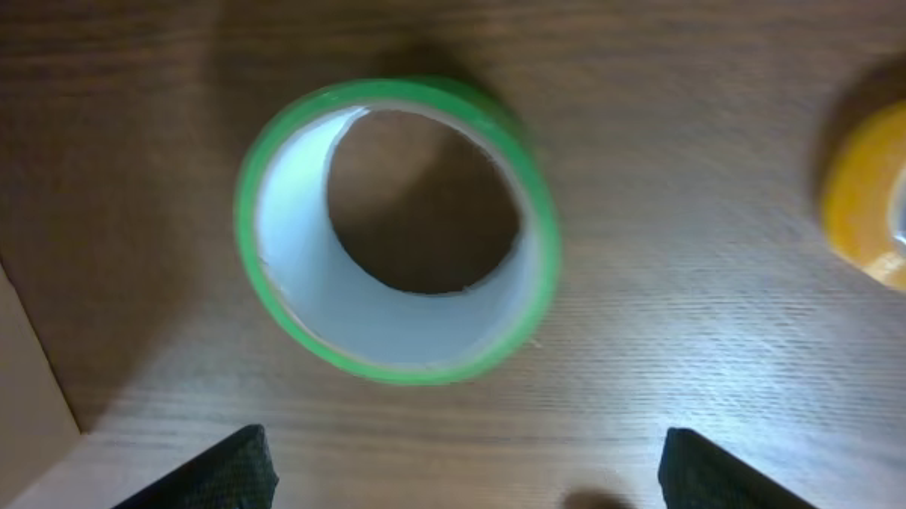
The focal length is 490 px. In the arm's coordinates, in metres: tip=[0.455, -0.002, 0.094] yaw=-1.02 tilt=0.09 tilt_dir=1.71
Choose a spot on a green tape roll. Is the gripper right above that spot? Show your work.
Green tape roll: at (405, 339)
Spot straight below the gripper: (492, 258)
Offset right in the picture: about -0.028 m
Offset up in the picture: about -0.017 m
Picture right, in the arm's axes = (cos(yaw), sin(yaw)) = (cos(-1.02), sin(-1.02)) = (0.523, -0.852)
Picture up, in the arm's axes = (-sin(yaw), cos(yaw)) = (0.852, 0.523)
Move = offset right * picture right + offset up * picture up = -0.028 * (0.523, -0.852) + (-0.017) * (0.852, 0.523) = (-0.029, 0.015) m
Target = tip + move = (0.455, -0.002) + (-0.029, 0.015) = (0.426, 0.013) m
Distance to move = sqrt((-0.029)^2 + 0.015^2) = 0.033 m
Lined up (within 0.02 m)? 0.033 >= 0.02, so no
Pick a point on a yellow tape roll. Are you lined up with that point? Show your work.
Yellow tape roll: at (899, 150)
Spot straight below the gripper: (492, 258)
Offset right in the picture: about 0.120 m
Offset up in the picture: about 0.047 m
Picture right, in the arm's axes = (cos(yaw), sin(yaw)) = (cos(-1.02), sin(-1.02)) = (0.523, -0.852)
Picture up, in the arm's axes = (-sin(yaw), cos(yaw)) = (0.852, 0.523)
Move = offset right * picture right + offset up * picture up = 0.120 * (0.523, -0.852) + 0.047 * (0.852, 0.523) = (0.103, -0.078) m
Target = tip + move = (0.455, -0.002) + (0.103, -0.078) = (0.558, -0.080) m
Distance to move = sqrt(0.103^2 + (-0.078)^2) = 0.129 m
Lined up (within 0.02 m)? 0.129 >= 0.02, so no
